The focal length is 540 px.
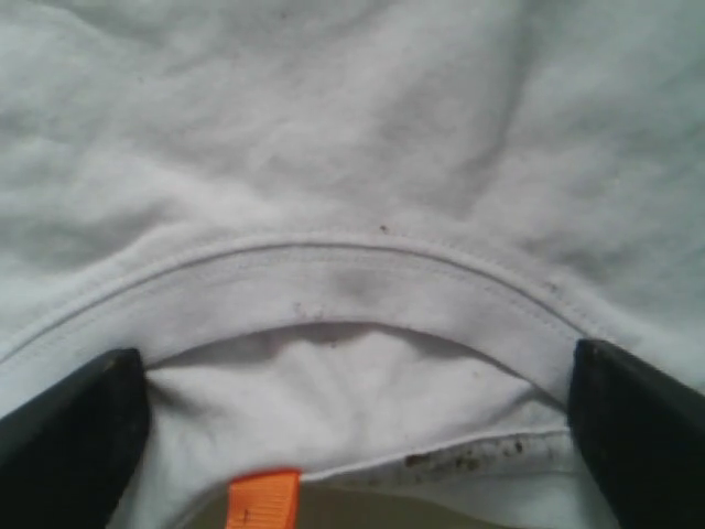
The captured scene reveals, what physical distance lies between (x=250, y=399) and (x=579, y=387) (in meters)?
0.071

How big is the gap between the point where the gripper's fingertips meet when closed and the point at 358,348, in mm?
11

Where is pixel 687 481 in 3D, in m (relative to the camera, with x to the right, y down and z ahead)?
(0.051, 0.036, 0.082)

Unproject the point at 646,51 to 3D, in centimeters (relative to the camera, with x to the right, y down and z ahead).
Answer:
(7.2, -4.6, 13.3)

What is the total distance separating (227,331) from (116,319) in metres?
0.025

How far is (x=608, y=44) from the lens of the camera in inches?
5.22

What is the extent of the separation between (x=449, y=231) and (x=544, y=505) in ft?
0.222

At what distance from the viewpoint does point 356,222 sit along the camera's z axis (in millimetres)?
130

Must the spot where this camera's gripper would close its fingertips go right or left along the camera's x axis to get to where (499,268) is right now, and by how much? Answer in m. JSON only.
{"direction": "right", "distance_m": 0.035}

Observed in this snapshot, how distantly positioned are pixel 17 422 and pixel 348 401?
0.064 meters

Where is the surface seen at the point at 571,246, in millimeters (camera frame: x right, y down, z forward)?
(54, 2, 133)

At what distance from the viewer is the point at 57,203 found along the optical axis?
0.412 ft

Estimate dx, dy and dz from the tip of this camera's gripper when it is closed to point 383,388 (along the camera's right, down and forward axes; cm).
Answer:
(0.6, 0.3, 0.7)

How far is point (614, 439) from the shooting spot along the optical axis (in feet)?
0.335

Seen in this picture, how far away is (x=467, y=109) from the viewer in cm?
13.1

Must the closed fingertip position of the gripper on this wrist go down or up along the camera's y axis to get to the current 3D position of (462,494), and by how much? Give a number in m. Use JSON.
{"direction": "down", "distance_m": 0.026}

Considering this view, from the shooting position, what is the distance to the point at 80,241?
4.95 inches

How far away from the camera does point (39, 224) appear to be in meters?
0.125

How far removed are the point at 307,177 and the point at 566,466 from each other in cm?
9.0

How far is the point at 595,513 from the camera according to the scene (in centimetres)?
13.0

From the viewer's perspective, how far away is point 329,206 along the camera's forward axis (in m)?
0.130

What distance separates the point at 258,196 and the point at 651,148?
0.316 ft
